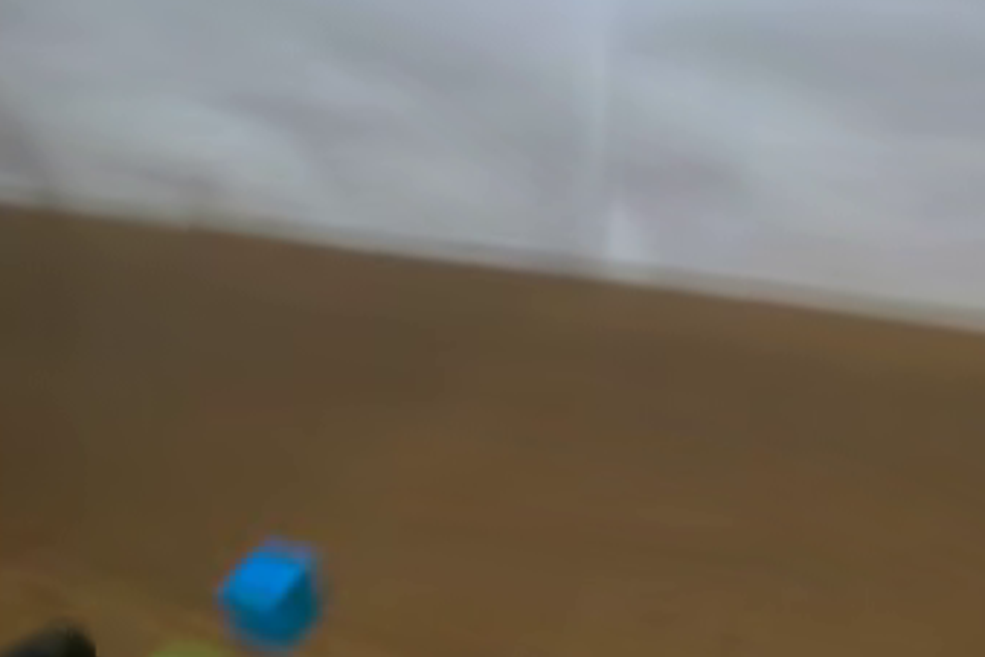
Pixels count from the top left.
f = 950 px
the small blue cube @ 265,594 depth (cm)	37.8
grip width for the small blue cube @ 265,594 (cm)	3.7
